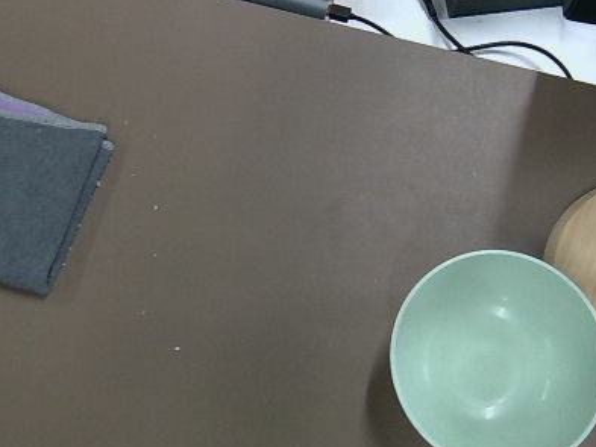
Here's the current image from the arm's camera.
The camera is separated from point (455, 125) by fifty-two centimetres.
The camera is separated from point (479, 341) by forty-six centimetres.
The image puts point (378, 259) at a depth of forty-nine centimetres.
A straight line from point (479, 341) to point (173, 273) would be twenty-one centimetres long.
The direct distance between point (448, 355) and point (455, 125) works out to seventeen centimetres.
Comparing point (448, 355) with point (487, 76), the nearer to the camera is point (448, 355).
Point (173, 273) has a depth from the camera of forty-nine centimetres.
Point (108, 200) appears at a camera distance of fifty-one centimetres.
